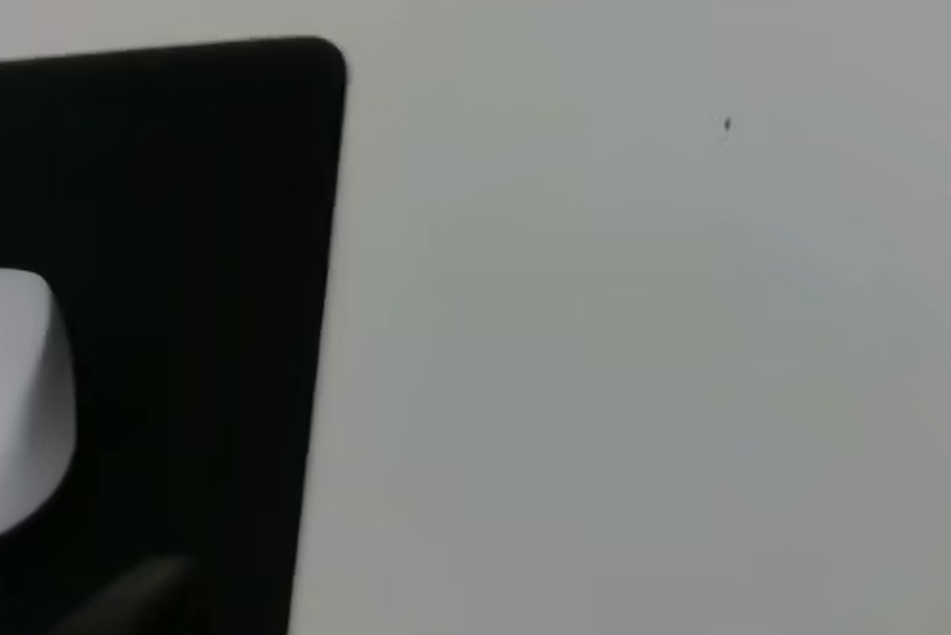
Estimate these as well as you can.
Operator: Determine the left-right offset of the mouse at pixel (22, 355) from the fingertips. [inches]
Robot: left by 7.6in
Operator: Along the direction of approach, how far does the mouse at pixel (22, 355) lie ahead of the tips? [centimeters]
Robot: 25.7cm
